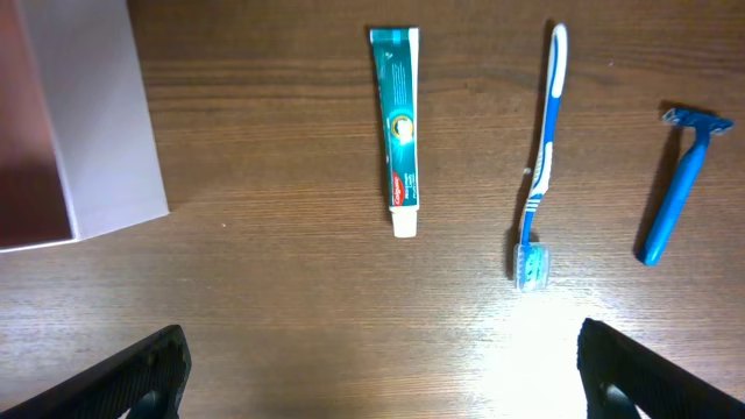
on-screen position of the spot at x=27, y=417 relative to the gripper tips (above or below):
below
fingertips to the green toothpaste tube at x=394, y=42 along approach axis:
21.6 centimetres
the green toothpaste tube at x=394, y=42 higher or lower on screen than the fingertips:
higher
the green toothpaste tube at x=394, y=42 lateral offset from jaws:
right by 1.6 centimetres
